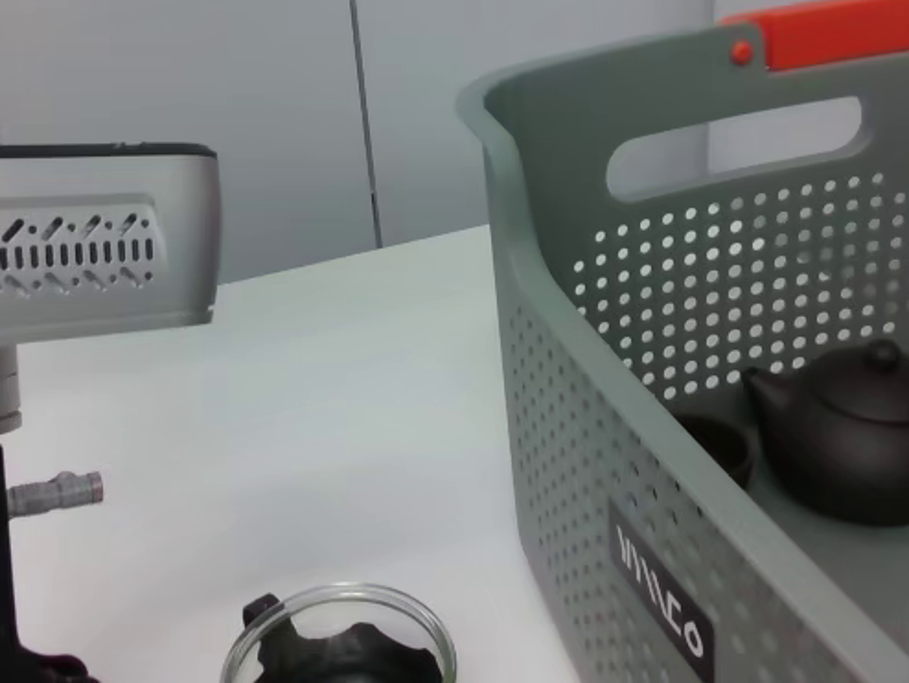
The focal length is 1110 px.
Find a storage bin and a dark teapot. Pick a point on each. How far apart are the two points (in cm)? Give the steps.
Storage bin: pixel (622, 407), depth ≈ 27.6 cm
Dark teapot: pixel (843, 435), depth ≈ 43.1 cm
Difference in the image plane ≈ 12.5 cm
Depth difference = 43.1 - 27.6 = 15.5 cm
Straight-line distance = √(difference in the image plane² + depth difference²) = √(12.5² + 15.5²) = 19.9 cm
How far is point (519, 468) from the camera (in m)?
0.42
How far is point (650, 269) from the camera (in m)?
0.46
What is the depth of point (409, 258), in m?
0.71
